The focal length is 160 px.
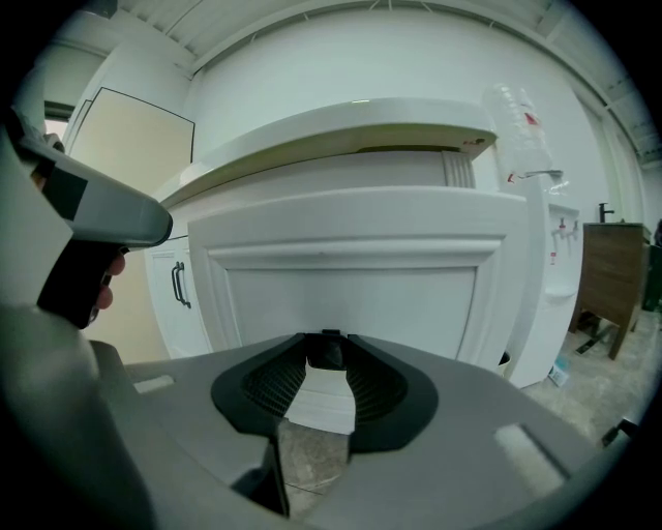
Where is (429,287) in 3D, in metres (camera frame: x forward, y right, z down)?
(0.108, 0.076, 0.019)

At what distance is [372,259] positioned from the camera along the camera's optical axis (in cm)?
10.9

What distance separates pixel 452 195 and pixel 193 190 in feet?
1.43

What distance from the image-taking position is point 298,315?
125 millimetres

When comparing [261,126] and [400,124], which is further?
[261,126]

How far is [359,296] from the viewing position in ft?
0.38

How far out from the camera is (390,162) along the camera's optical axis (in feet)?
0.64

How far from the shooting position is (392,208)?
0.10 metres

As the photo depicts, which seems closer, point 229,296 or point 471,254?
point 471,254

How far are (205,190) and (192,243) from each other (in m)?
0.24

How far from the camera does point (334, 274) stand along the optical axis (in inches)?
4.61

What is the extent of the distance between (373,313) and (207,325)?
6.80 inches

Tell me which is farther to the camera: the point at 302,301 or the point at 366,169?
the point at 366,169

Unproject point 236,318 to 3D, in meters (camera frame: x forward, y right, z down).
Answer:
(0.135, -0.093, 0.055)

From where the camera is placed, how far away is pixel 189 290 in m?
0.32

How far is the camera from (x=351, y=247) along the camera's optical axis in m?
0.11

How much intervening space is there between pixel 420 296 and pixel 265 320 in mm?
133
